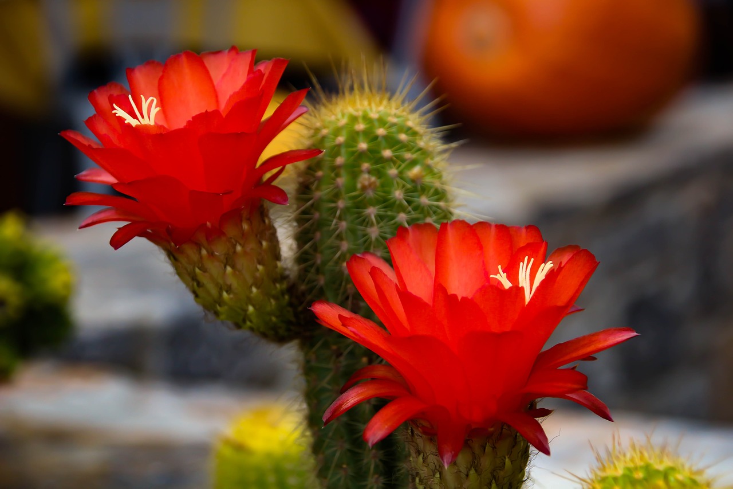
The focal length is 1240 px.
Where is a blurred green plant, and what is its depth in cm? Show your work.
Location: (264, 452)
Endpoints: (213, 462), (309, 442)
Size in the image = √((309 − 213)² + (462 − 442)²) = 98 px
True size ≈ 3.4 cm
Distance from the camera = focal length × true size / size in the image = 1240 × 3.4 / 98 = 43.0 cm
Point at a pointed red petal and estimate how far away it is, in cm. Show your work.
Location: (583, 347)
Endpoints: (534, 364), (633, 330)
Size in the image = √((633 − 534)² + (364 − 330)²) = 105 px
True size ≈ 2.2 cm
Distance from the camera = focal length × true size / size in the image = 1240 × 2.2 / 105 = 26.0 cm
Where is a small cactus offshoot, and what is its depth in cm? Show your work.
Location: (644, 468)
Endpoints: (580, 478), (713, 478)
Size in the image = 713 − 580 = 133 px
True size ≈ 3.5 cm
Distance from the camera = focal length × true size / size in the image = 1240 × 3.5 / 133 = 32.6 cm
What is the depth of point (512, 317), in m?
0.253
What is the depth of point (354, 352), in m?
0.335
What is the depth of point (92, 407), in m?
0.591
